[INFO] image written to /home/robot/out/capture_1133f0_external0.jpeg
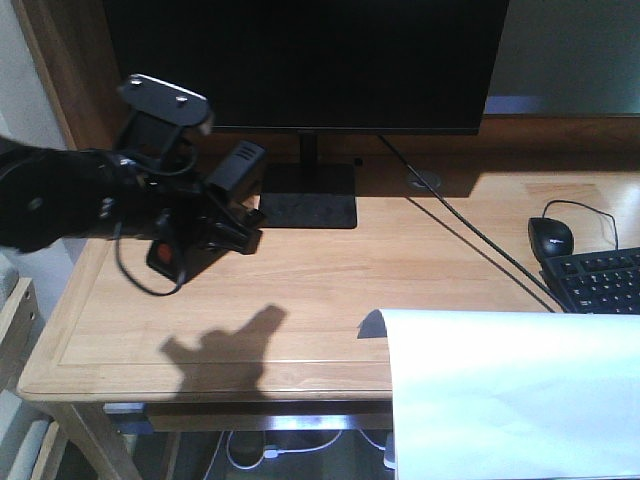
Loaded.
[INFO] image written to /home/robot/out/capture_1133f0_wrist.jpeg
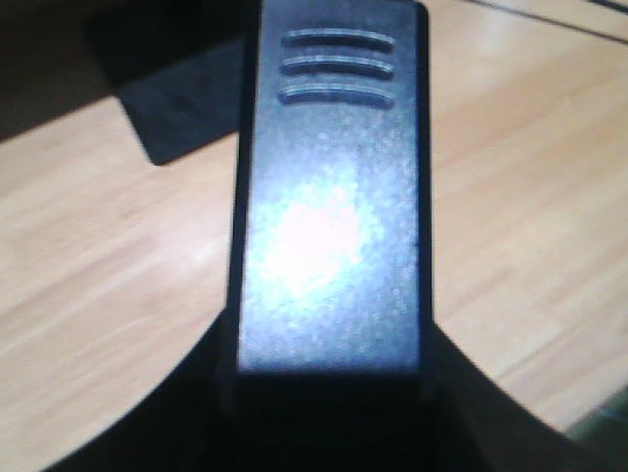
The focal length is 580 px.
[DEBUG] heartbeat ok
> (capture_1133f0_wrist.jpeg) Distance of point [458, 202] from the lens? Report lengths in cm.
41.7 cm
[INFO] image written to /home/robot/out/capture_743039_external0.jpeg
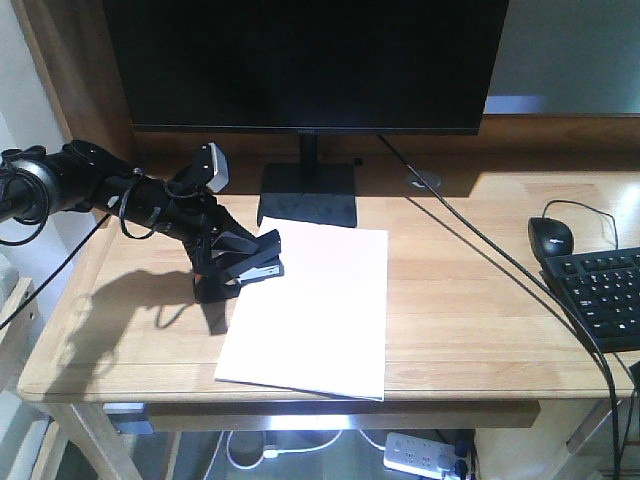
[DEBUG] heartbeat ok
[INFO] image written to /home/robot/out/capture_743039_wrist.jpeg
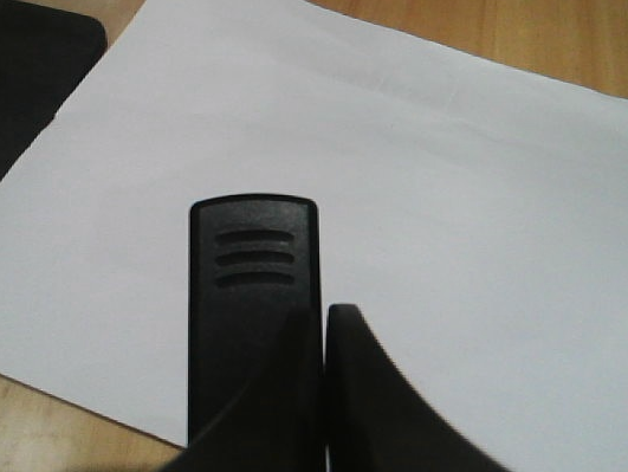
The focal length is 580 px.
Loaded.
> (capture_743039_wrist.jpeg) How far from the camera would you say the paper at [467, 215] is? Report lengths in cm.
24.7 cm
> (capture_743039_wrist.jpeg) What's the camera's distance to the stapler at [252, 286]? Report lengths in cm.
14.1 cm
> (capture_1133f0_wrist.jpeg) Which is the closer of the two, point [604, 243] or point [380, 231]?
point [380, 231]
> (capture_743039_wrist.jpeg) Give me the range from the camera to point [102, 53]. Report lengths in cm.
28.3 cm
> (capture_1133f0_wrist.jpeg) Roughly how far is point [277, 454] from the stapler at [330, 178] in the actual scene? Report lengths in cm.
4.0 cm
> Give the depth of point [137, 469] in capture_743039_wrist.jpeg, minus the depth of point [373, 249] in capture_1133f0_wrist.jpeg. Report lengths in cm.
11.3 cm
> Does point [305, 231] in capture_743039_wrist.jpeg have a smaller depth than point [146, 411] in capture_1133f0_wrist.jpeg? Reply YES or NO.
NO
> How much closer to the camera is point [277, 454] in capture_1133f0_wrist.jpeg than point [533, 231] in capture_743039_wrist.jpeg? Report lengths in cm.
17.1 cm
